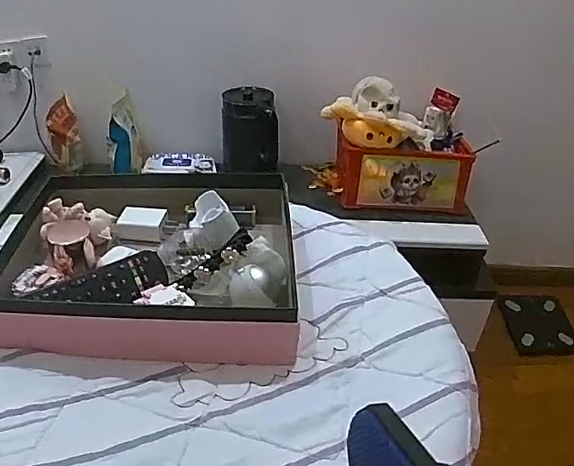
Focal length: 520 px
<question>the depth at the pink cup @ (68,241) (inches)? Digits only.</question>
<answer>18.5</answer>
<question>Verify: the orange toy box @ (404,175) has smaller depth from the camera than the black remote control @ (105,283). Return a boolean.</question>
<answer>False</answer>
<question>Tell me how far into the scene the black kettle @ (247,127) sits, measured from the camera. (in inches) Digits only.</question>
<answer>49.1</answer>
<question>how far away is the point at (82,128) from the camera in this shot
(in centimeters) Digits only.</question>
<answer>137.2</answer>
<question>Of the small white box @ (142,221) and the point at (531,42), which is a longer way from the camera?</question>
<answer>point at (531,42)</answer>
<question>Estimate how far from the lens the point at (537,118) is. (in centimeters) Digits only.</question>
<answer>141.9</answer>
